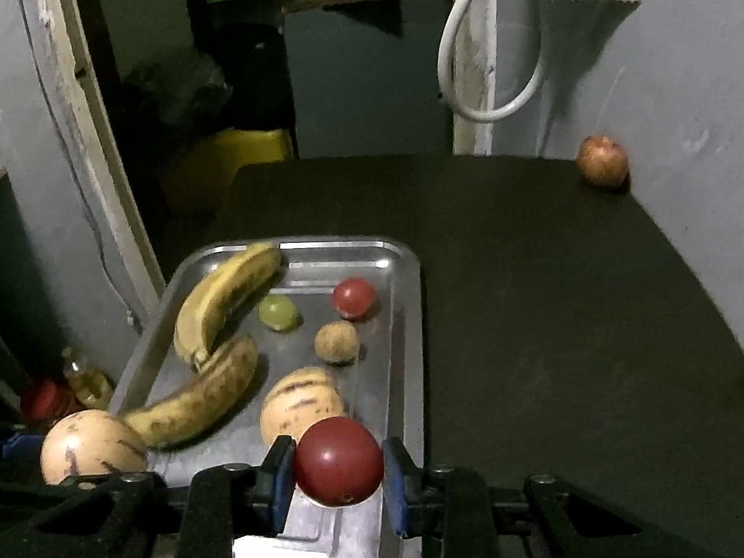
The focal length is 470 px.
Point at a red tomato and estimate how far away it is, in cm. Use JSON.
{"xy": [340, 461], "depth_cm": 13.6}
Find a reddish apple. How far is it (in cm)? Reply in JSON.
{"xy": [603, 161], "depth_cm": 44.1}
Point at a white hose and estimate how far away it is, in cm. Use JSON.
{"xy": [448, 61], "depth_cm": 56.3}
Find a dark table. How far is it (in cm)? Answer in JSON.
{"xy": [553, 312], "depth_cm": 34.2}
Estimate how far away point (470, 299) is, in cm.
36.0
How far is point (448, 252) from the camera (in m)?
0.403
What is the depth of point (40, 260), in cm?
94.8
